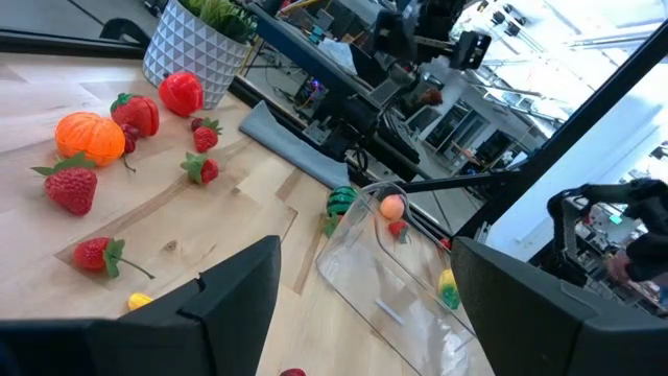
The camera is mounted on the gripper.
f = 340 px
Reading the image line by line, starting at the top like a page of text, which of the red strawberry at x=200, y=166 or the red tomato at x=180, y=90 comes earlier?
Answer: the red tomato
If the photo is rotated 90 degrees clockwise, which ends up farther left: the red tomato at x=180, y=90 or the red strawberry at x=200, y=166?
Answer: the red strawberry
